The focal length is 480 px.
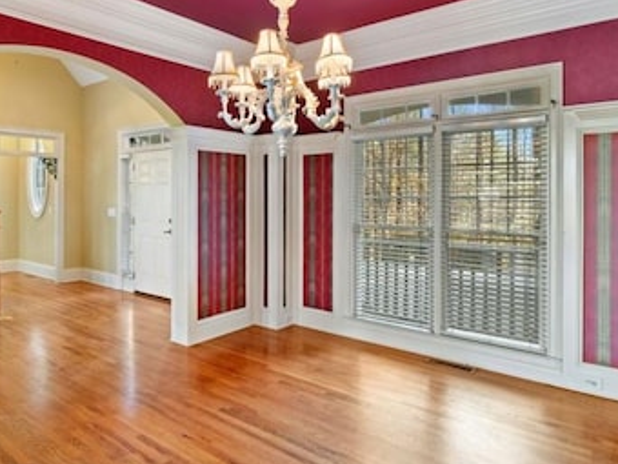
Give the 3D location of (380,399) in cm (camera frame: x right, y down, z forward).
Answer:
(47, 116, 363)

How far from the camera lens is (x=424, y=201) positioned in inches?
178

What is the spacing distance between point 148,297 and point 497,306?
4443 millimetres

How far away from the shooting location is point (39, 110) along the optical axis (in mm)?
6664

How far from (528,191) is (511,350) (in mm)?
1273

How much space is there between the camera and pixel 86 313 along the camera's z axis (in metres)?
5.55

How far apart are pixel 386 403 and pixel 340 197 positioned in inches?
82.7

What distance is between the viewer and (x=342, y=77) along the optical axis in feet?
7.62

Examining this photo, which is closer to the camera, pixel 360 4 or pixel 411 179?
pixel 360 4

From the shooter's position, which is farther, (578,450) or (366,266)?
(366,266)

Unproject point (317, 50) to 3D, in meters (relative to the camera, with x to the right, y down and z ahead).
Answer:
(0.06, -1.86, 4.74)

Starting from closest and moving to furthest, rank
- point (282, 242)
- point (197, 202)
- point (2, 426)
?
point (2, 426)
point (197, 202)
point (282, 242)

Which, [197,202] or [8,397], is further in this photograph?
[197,202]

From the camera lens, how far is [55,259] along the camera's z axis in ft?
24.3

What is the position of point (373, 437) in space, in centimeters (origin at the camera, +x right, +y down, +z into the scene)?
(35, 121, 307)

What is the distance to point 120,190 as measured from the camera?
6910 millimetres

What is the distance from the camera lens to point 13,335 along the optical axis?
4644mm

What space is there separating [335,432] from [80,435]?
1.55 metres

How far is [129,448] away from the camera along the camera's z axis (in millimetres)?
2766

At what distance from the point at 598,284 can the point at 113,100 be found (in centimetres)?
643

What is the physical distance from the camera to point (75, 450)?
2700mm

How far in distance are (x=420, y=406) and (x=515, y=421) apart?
57 centimetres

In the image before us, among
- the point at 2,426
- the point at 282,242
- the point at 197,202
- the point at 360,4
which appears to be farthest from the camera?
the point at 282,242
